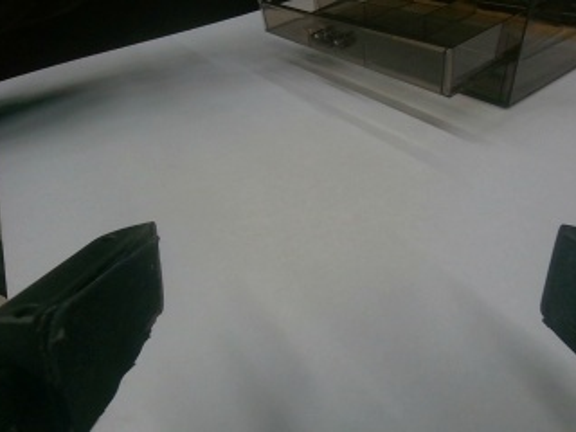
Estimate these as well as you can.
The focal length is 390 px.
Question: Tell me if the spot at (339, 198) is beyond 50 centimetres from the camera.
A: Yes
B: No
Answer: B: No

Question: Tell me if the spot at (454, 22) is beyond 70 centimetres from the camera.
A: No
B: Yes
Answer: A: No

Question: Tell me if the spot at (375, 107) is beyond 70 centimetres from the camera.
A: No
B: Yes
Answer: A: No

Question: Tell me if the spot at (537, 137) is beyond 50 centimetres from the camera.
A: No
B: Yes
Answer: A: No

Question: Tell me if the spot at (272, 108) is beyond 14 centimetres from the camera.
A: No
B: Yes
Answer: B: Yes

Question: Tell me if the spot at (240, 279) is beyond 40 centimetres from the camera.
A: No
B: Yes
Answer: A: No

